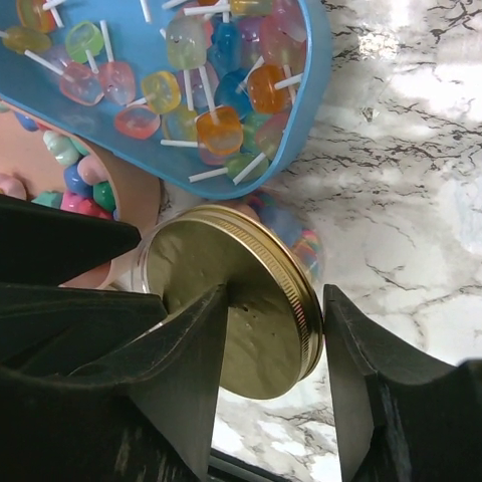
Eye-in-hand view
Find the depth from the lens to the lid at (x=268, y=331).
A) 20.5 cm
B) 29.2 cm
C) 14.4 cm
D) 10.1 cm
C) 14.4 cm
